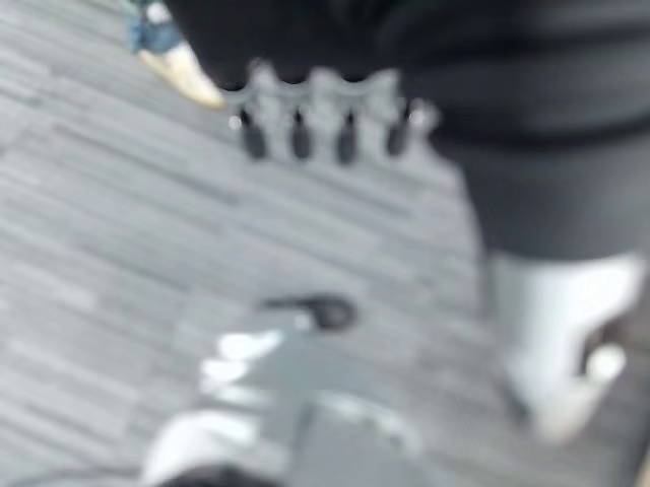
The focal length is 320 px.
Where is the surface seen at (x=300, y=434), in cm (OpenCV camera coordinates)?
(-2.1, 11.5, 21.1)

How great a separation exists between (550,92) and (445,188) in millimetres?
616

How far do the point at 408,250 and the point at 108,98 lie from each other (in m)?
0.728

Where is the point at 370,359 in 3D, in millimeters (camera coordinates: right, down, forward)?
(77, 199, 644)

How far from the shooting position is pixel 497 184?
128 mm

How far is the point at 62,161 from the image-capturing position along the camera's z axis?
0.664 m

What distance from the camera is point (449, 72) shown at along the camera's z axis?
0.336ft

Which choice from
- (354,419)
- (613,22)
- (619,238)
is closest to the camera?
(613,22)

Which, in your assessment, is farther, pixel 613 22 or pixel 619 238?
pixel 619 238

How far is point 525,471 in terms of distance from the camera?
2.076ft

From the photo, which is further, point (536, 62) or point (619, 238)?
point (619, 238)

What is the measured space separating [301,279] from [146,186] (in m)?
0.377

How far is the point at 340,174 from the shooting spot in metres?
0.675

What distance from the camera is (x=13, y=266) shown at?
24.87 inches

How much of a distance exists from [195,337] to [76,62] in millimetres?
671

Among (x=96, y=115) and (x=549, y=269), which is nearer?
(x=549, y=269)

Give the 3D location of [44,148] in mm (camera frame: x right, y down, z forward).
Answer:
(-606, -239, 668)

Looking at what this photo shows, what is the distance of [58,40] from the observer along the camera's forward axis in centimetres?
71.1

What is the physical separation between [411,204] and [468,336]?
0.978ft

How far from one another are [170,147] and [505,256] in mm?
719

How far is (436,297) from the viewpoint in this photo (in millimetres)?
648

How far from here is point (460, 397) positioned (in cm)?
64.8

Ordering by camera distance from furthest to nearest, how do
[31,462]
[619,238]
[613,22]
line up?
[31,462] → [619,238] → [613,22]
